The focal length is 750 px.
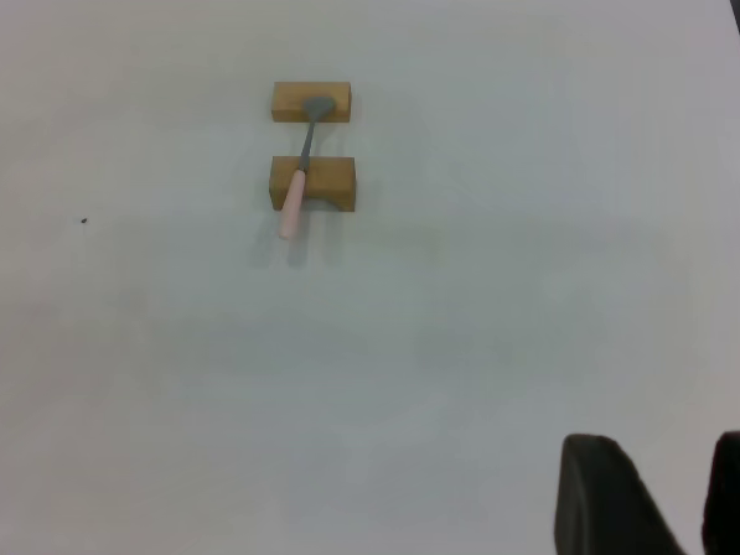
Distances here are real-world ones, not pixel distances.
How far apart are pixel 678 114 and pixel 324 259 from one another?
30.5 centimetres

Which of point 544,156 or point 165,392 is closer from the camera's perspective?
point 165,392

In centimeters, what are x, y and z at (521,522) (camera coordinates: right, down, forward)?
(9.0, 14.5, 45.0)

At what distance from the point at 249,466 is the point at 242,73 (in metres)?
0.33

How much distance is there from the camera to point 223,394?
19.43 inches

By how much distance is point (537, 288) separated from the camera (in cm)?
52.8

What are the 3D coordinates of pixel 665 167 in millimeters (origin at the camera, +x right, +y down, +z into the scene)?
(223, -83, 577)

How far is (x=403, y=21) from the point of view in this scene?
0.66 metres

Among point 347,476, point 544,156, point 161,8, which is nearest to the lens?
point 347,476

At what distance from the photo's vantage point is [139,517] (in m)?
0.46

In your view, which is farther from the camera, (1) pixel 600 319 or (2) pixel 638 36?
(2) pixel 638 36

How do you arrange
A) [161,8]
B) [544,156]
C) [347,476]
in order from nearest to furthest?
[347,476]
[544,156]
[161,8]

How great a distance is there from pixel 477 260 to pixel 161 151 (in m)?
0.26

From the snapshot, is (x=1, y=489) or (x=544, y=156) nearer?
(x=1, y=489)

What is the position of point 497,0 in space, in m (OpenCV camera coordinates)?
(0.112, -0.244, 0.671)

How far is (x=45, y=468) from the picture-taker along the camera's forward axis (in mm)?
472

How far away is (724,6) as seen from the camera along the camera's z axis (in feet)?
2.17

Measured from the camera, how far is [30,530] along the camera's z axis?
1.488ft

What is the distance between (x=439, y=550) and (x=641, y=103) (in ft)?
1.26

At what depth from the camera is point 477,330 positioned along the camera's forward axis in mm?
513

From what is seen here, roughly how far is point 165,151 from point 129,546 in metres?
0.30

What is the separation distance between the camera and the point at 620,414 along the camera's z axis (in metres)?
0.48

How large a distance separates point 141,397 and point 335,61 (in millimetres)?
322
